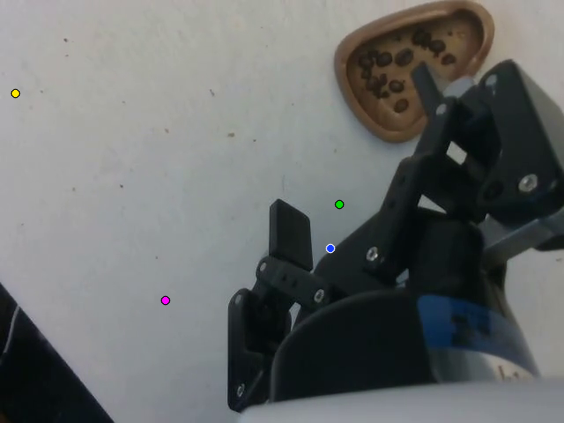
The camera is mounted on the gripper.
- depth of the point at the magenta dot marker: 48 cm
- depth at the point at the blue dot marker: 42 cm
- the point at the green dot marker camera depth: 40 cm
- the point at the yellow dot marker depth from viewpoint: 43 cm
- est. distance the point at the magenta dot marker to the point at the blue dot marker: 16 cm
